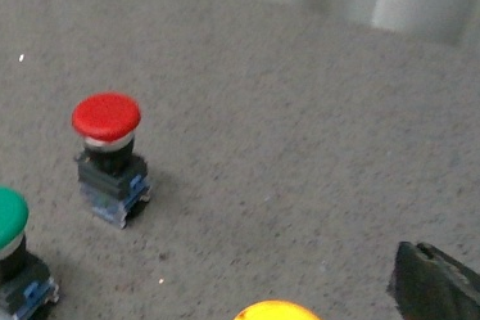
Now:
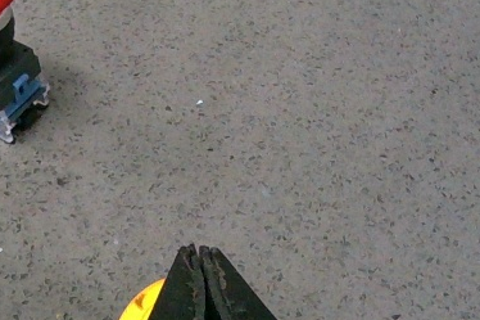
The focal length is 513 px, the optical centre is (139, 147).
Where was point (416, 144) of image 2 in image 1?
[446, 233]
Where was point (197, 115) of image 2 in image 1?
[265, 208]
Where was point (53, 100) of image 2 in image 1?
[153, 196]
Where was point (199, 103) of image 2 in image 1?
[266, 199]
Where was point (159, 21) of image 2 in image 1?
[231, 136]
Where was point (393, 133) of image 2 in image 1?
[426, 224]
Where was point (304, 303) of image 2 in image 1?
out of view
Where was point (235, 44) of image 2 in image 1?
[293, 154]
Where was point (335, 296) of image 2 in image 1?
out of view
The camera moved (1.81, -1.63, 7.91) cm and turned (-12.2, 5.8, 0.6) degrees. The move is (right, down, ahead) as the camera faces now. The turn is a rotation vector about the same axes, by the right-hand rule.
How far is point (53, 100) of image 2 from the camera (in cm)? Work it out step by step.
Same point in image 1: (153, 196)
Lens distortion: small
Corrected for the turn = (153, 196) rotated by (12.2, -5.8, -0.6) degrees = (101, 86)
Disparity in x = 101 - 53 = 48 px
Pixels from centre = 101 - 139 = -38 px
Depth = (focal length * move right - pixels from centre * move ahead) / disparity = (513 * 1.81 - (-38) * 7.91) / 48 = (928.53 - (-300.58)) / 48 = 1229.11 / 48 = 25.6 cm
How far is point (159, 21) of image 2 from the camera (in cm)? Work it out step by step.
Same point in image 1: (231, 136)
Lens distortion: small
Corrected for the turn = (231, 136) rotated by (12.2, -5.8, -0.6) degrees = (179, 25)
Disparity in x = 179 - 159 = 20 px
Pixels from centre = 179 - 139 = 40 px
Depth = (focal length * move right - pixels from centre * move ahead) / disparity = (513 * 1.81 - 40 * 7.91) / 20 = (928.53 - 316.4) / 20 = 612.13 / 20 = 30.6 cm
